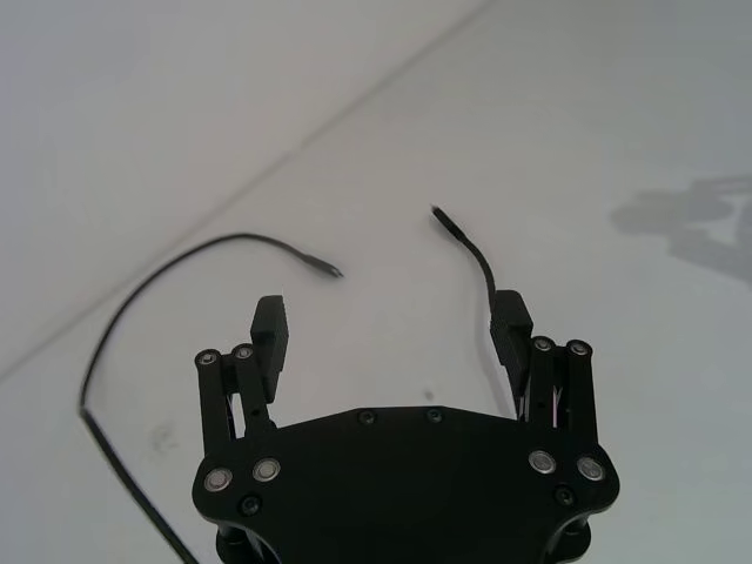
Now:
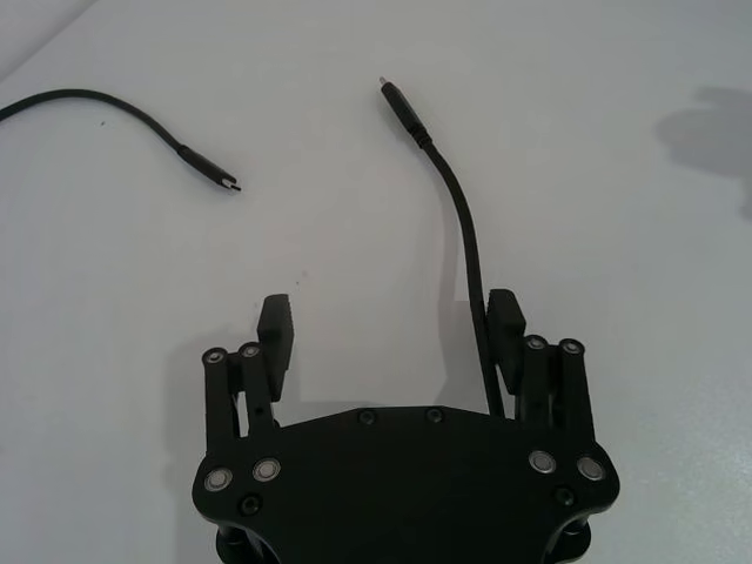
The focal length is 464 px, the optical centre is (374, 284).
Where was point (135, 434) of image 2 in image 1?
hidden
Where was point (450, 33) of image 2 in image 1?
[465, 187]
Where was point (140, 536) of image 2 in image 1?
hidden
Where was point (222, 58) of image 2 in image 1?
[324, 215]
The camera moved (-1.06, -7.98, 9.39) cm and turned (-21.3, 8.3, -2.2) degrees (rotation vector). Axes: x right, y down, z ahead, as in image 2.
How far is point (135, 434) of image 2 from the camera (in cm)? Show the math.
In image 1: hidden, so can't triangulate
Depth: about 18.9 cm
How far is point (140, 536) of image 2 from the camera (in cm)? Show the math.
In image 1: hidden, so can't triangulate
Depth: about 17.4 cm
